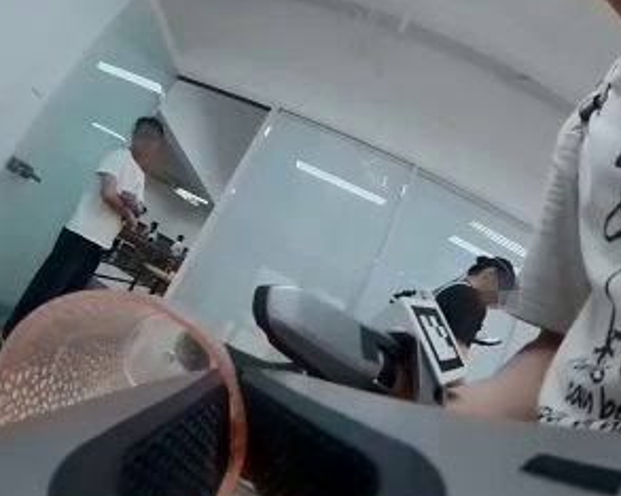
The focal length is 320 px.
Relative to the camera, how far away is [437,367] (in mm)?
207

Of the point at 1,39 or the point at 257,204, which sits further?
the point at 257,204

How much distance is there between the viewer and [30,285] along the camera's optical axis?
4.682 feet

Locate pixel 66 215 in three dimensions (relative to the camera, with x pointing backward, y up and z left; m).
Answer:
(-1.701, 0.194, 1.584)

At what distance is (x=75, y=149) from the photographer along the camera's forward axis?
155.5 centimetres

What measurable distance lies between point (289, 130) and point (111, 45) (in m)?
1.32

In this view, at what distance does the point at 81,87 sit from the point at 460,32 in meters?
2.68

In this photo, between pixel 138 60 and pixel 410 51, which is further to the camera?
pixel 410 51

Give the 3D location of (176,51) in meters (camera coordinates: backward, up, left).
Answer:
(-2.044, 1.522, 0.965)

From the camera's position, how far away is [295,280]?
2.03m

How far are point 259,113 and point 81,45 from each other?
4.493 ft

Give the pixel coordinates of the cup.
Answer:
(81, 359)

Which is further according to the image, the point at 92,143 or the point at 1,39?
the point at 92,143

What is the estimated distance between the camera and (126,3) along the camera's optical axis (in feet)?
4.52

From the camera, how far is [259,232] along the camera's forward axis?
2041 mm

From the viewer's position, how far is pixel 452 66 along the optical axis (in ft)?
7.95

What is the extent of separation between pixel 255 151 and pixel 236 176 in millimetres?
230

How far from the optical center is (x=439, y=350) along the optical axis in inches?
8.82
